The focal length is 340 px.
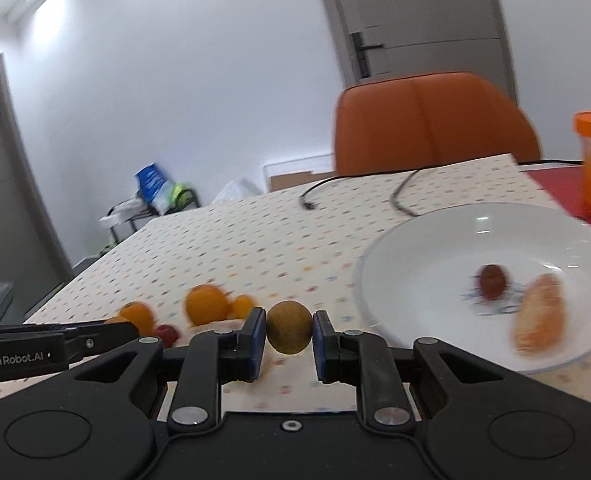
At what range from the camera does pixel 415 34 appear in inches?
55.21

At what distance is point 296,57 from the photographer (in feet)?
5.249

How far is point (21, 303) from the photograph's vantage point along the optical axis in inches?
80.67

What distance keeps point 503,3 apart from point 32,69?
3259 millimetres

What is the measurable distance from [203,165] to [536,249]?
196.5 centimetres

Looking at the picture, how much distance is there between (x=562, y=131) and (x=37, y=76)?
338.6cm

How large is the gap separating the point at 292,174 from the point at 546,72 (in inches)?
54.76

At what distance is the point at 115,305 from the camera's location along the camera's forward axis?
0.378m

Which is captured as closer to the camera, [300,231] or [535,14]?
[300,231]

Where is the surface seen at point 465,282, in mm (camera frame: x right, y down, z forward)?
(138, 35, 255)

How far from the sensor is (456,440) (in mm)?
47

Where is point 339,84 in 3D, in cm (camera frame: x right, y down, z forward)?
(22.7, -79.1, 162.0)

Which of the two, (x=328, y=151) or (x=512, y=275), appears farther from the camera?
(x=328, y=151)

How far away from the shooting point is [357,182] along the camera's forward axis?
1.846 feet

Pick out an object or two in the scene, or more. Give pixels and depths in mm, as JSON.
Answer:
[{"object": "dark red fruit", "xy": [493, 281], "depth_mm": 221}, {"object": "brown-green round fruit", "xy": [289, 327], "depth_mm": 127}, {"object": "white bowl", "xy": [420, 243], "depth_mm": 292}]

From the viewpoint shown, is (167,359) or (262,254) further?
(262,254)

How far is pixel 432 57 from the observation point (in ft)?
4.700

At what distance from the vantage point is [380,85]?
682 millimetres
